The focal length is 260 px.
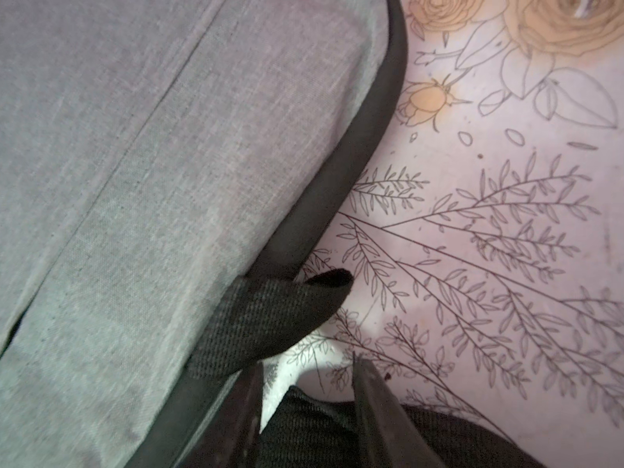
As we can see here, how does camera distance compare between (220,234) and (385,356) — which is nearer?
(220,234)

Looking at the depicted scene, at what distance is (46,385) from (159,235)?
0.067m

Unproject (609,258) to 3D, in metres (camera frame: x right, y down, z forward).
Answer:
(0.095, 0.007, 0.086)

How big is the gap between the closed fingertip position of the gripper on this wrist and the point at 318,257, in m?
0.046

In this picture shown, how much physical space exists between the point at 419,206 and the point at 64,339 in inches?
5.51

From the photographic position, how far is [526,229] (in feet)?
0.306

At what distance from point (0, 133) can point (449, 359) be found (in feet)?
0.666

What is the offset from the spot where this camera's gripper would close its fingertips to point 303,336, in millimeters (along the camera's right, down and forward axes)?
(-2, -14, 2)

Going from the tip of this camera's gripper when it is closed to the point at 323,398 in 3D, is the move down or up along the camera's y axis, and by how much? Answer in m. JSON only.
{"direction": "down", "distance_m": 0.018}

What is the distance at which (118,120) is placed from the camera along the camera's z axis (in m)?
0.096

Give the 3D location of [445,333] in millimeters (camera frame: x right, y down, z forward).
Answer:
(50, 35, 101)

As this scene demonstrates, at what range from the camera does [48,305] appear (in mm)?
95

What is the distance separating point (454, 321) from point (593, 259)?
46 mm

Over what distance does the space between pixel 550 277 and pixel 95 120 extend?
0.566ft

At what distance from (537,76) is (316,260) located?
0.103 metres

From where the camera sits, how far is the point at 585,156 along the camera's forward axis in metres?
0.088

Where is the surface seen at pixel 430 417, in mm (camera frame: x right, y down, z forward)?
(43, 63, 98)

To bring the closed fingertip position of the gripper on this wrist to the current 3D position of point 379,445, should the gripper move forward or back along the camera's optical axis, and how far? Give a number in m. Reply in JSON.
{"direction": "back", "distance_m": 0.029}

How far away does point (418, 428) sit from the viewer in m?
0.096

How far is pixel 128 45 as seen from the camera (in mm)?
98

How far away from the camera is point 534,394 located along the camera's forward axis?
0.298 ft

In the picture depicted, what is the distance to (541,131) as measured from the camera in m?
0.093

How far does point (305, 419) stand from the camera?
10.9cm
